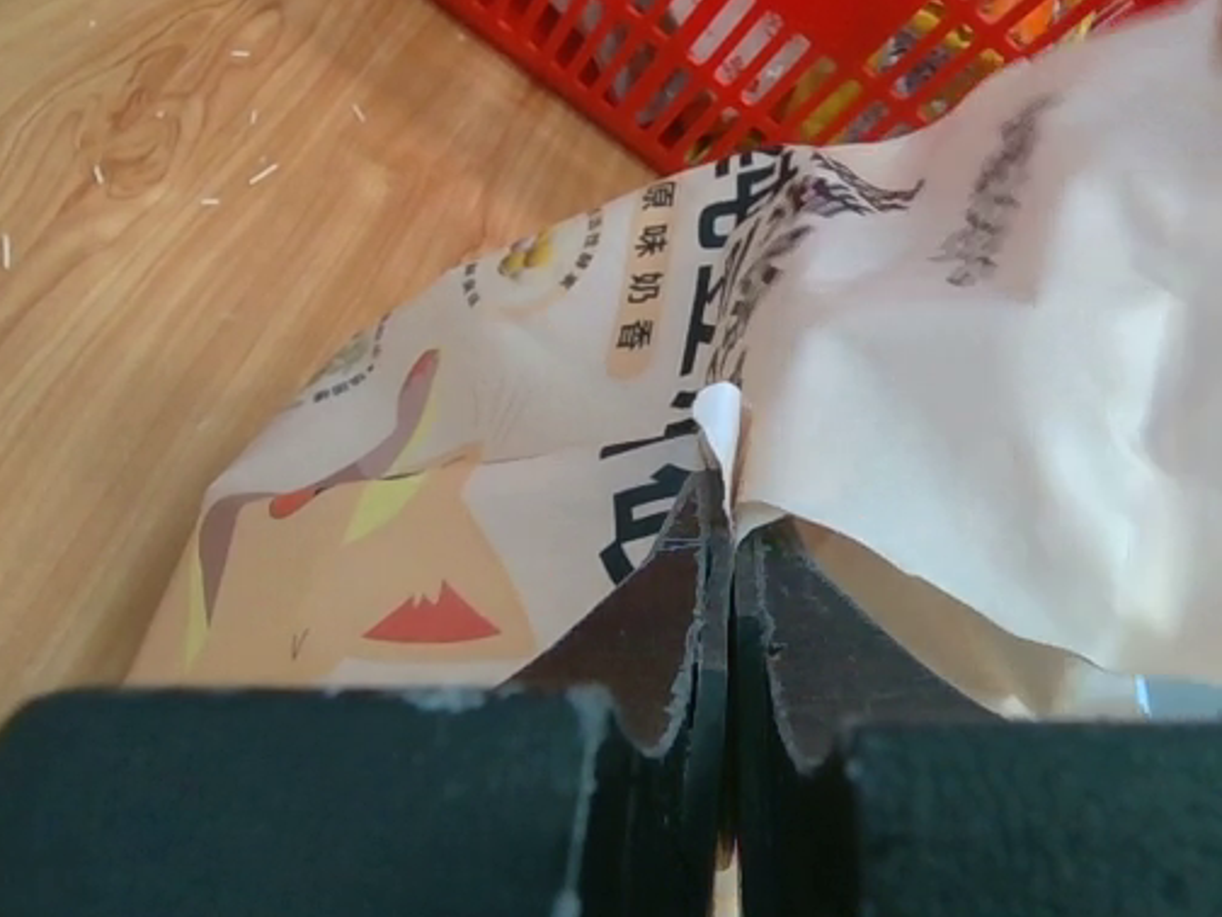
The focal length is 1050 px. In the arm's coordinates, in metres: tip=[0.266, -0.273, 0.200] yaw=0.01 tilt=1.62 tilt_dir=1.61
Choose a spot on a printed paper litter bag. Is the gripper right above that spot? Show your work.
Printed paper litter bag: pixel (975, 316)
Where the gripper would land: (731, 496)
Offset right in the picture ≈ 0.012 m
Offset up in the picture ≈ 0.008 m
Picture right, in the arm's axes = (cos(yaw), sin(yaw)) = (cos(0.01), sin(0.01)) = (1.000, 0.010)
Picture up, in the arm's axes = (-sin(yaw), cos(yaw)) = (-0.010, 1.000)
Move = offset right × picture right + offset up × picture up = 0.012 × (1.000, 0.010) + 0.008 × (-0.010, 1.000) = (0.012, 0.008) m
New position = tip + move = (0.266, -0.273) + (0.012, 0.008) = (0.278, -0.265) m
Length of the move = √(0.012² + 0.008²) = 0.014 m
Lined up (within 0.02 m)? 0.014 < 0.02, so yes
